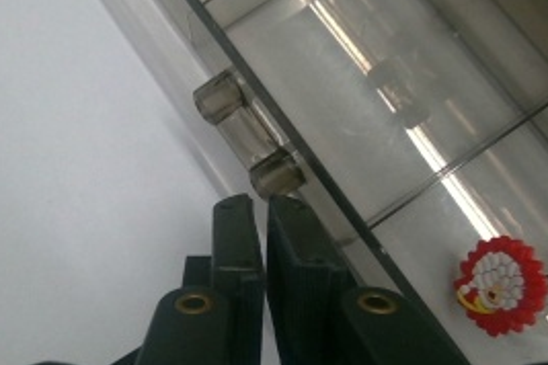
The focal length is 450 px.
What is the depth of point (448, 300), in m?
0.121
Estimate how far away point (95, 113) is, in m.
0.133
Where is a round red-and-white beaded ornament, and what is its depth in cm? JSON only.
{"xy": [499, 288], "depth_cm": 11.0}
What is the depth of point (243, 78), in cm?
11.2
